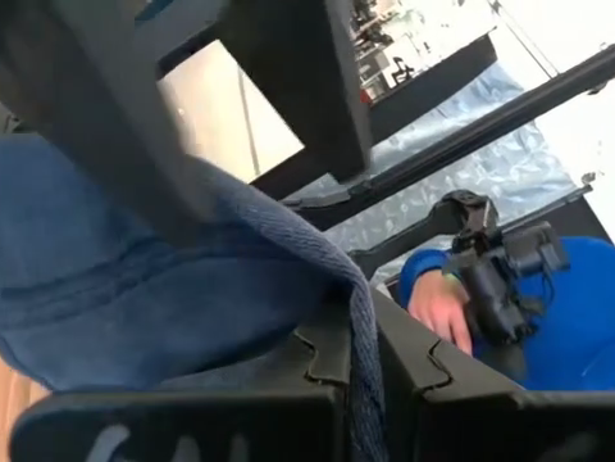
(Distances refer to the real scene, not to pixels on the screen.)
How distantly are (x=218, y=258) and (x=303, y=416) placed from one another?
0.081 metres

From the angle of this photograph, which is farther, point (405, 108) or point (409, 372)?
point (405, 108)

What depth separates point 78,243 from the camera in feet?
0.381

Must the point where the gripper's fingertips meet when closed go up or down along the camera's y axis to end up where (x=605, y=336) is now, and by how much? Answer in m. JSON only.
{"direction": "down", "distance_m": 0.148}

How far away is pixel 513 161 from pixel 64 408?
8.377 ft

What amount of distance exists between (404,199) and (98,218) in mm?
2510

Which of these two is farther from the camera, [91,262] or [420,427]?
[91,262]

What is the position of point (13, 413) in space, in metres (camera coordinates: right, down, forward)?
(-0.260, 0.162, 0.371)

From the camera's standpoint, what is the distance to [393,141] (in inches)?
100.73

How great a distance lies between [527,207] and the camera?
218.5 centimetres

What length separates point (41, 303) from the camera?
115mm

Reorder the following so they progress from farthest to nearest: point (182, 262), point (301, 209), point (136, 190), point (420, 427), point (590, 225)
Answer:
point (590, 225), point (301, 209), point (182, 262), point (136, 190), point (420, 427)

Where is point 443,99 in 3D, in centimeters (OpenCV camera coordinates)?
(80.8, -77.6, 242.3)

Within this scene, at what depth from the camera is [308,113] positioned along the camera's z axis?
127mm

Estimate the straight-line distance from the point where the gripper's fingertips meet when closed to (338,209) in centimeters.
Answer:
55.7

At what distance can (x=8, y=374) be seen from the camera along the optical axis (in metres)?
0.382

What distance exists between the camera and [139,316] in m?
0.115

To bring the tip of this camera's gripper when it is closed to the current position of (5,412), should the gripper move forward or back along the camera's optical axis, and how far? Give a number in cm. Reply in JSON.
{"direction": "forward", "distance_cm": 25.8}

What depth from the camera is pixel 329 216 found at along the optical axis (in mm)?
670

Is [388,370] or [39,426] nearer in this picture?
[39,426]

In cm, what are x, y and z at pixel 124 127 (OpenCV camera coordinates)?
(-3.3, -1.9, 7.7)

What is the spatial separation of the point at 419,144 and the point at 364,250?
1.768 meters

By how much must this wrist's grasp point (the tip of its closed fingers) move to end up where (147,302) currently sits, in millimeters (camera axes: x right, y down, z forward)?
(-58, 0, 6)

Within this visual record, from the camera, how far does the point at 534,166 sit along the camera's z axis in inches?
87.05

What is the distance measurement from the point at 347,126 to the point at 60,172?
82 mm

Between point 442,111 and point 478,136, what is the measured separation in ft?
6.708

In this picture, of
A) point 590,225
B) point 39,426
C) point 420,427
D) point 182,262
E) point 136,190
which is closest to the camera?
point 39,426
